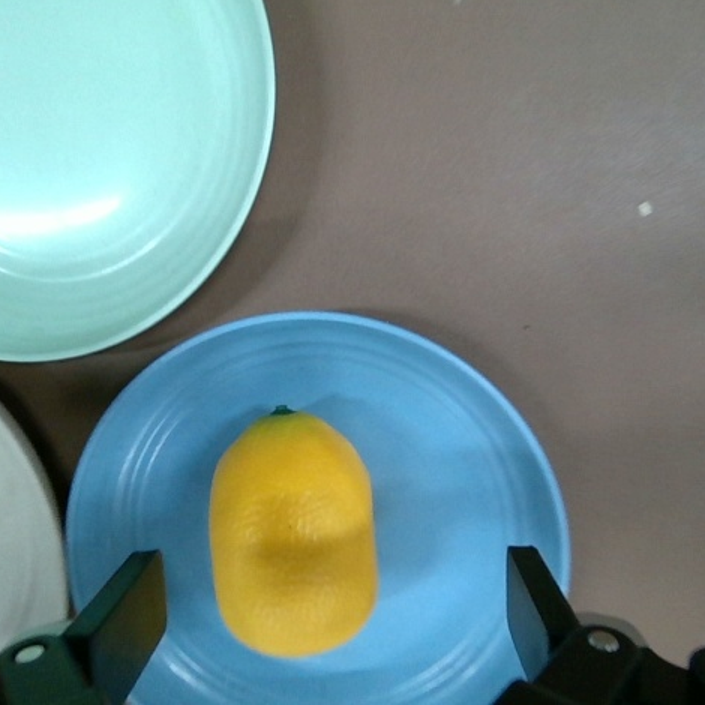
Which way is the lemon near [291, 509], left or right of the gripper jaws?
A. right
B. left
Answer: B
Distance of the lemon near [291, 509] from the lens?
A. 398 millimeters
B. 856 millimeters
C. 1840 millimeters
D. 185 millimeters
Answer: D
Is the target, the blue plate near [465, 488], left or right of where the fingers are?
A. right
B. left
Answer: A
The blue plate near [465, 488]: how far in front of the fingers, along the direction the hand points?
A. 67 millimeters
B. 32 millimeters
C. 46 millimeters
D. 97 millimeters
Answer: A
